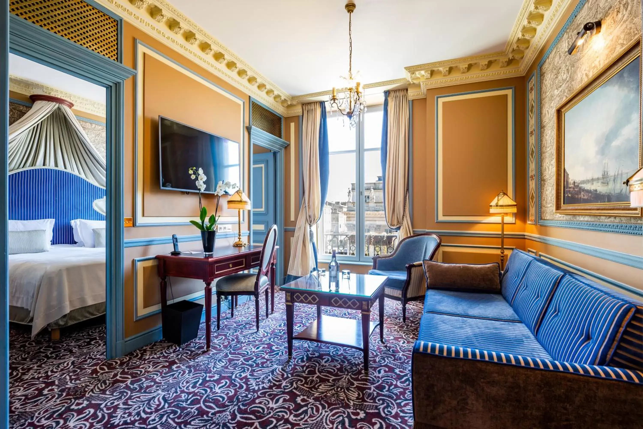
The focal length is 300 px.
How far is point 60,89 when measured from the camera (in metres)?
4.06

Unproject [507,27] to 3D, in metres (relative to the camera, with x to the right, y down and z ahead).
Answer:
(1.89, -1.90, 3.01)

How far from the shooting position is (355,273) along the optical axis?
452 cm

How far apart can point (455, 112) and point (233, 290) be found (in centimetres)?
344

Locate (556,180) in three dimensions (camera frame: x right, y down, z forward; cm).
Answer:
(205, -30, 257)

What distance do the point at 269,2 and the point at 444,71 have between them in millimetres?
2334

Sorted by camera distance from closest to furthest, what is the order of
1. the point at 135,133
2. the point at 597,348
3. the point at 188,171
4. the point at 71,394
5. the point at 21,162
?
the point at 597,348
the point at 71,394
the point at 135,133
the point at 188,171
the point at 21,162

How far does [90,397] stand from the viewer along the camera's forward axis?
1916mm

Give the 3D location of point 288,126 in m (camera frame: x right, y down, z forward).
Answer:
(-0.56, -1.50, 5.02)

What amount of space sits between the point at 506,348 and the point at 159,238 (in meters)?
2.86

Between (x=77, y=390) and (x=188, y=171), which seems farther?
(x=188, y=171)

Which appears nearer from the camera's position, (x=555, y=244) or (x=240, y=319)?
(x=555, y=244)

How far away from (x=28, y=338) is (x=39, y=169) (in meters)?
2.53

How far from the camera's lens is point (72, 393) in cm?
196

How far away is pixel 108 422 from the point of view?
1688 mm

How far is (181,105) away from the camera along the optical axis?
3.05 metres

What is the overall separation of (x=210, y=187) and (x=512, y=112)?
3690 mm

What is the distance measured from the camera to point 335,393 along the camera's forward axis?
1.94 metres

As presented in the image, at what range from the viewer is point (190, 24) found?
114 inches

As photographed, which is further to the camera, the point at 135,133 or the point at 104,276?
the point at 104,276

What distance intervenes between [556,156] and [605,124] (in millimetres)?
765

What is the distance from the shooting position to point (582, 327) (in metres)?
1.32

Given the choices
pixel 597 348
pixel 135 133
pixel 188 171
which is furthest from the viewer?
pixel 188 171
